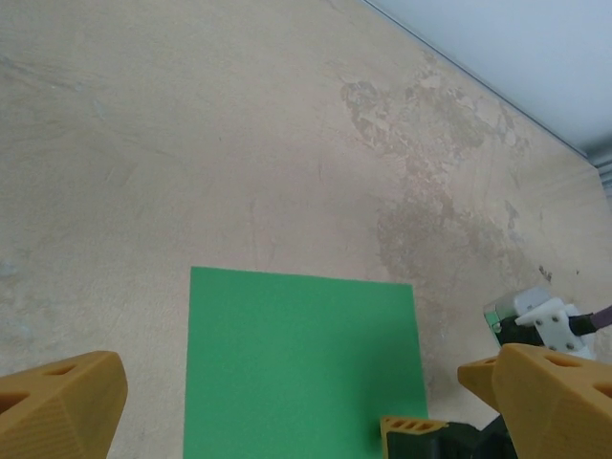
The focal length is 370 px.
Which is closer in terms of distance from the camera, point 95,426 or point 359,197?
point 95,426

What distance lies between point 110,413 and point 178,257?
0.142 metres

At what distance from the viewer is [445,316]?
345 mm

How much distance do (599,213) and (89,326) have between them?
31.77 inches

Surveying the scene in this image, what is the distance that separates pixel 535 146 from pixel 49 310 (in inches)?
26.30

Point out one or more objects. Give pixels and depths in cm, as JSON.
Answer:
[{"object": "paper", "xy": [287, 355], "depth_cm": 24.5}]

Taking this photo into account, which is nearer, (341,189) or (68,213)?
(68,213)

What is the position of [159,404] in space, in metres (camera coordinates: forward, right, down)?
(0.196, -0.076, 0.094)

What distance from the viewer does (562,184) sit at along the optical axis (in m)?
0.610

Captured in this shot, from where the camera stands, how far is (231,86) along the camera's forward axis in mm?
287

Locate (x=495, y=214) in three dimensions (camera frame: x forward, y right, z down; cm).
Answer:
(45.6, 23.8, -1.5)

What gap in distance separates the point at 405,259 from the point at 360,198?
7.0 cm

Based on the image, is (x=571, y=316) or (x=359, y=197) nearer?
(x=571, y=316)

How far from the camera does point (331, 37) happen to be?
1.240 ft

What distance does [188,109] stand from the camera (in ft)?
0.854

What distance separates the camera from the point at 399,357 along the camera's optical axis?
29.9 cm

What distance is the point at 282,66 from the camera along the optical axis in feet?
1.069

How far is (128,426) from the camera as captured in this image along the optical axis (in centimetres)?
18.5
